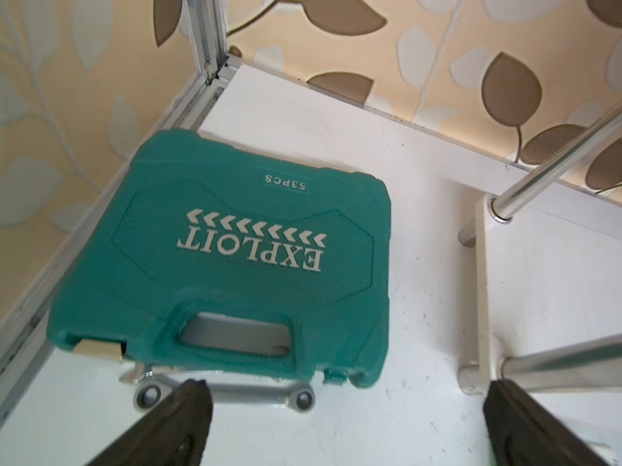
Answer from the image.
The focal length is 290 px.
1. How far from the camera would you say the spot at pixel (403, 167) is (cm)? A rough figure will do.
39 centimetres
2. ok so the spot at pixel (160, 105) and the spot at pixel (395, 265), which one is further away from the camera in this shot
The spot at pixel (160, 105)
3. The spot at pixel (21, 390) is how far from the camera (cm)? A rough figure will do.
25 centimetres
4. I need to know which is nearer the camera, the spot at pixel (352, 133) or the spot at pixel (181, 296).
The spot at pixel (181, 296)
